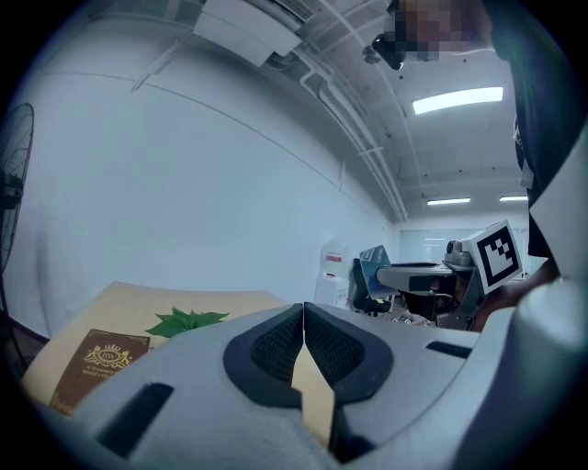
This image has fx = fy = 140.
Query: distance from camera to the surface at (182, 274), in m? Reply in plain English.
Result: Roughly 0.76 m.
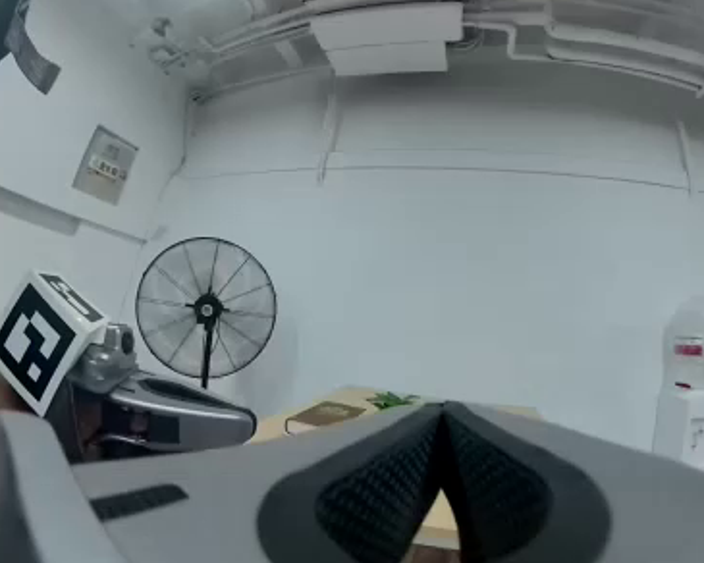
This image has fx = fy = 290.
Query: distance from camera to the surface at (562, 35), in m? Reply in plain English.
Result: Roughly 1.01 m.
